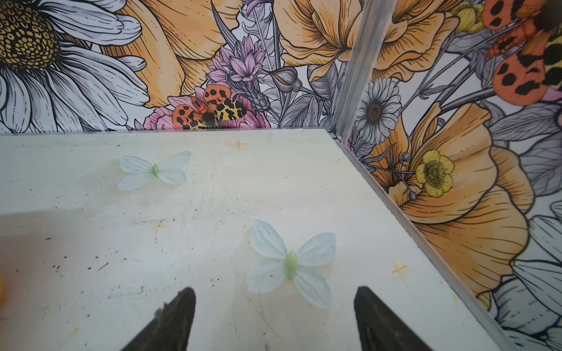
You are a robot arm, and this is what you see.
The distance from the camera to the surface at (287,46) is 375 millimetres.
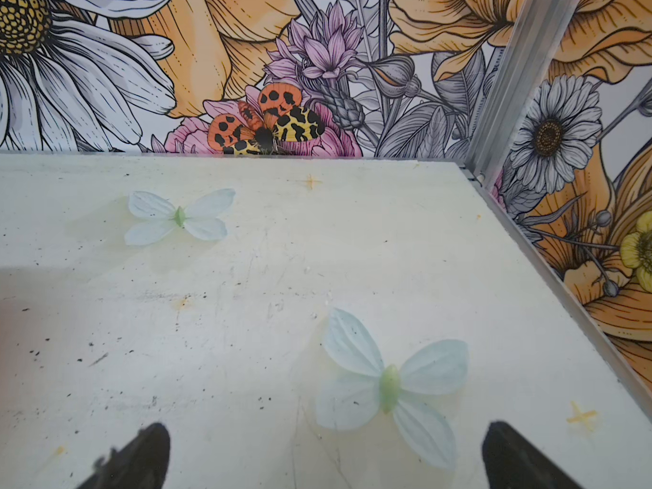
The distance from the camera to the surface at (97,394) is 188 millimetres.
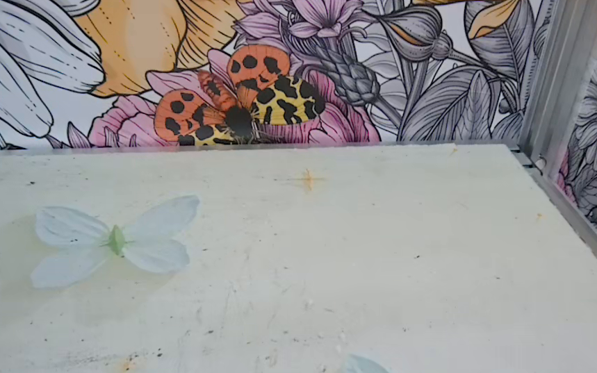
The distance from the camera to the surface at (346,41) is 438 millimetres.
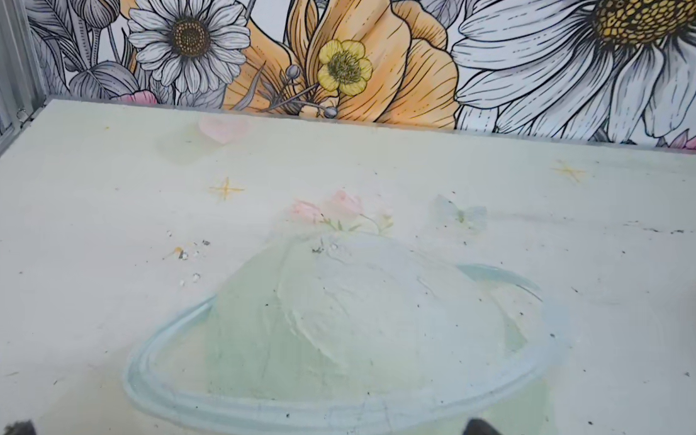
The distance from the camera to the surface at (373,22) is 446 millimetres.
